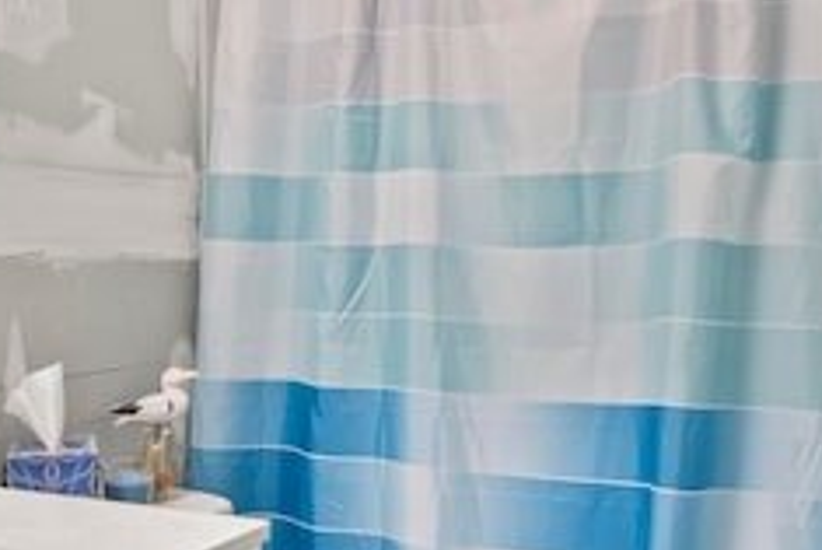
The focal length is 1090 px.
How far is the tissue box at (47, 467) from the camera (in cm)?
143.5
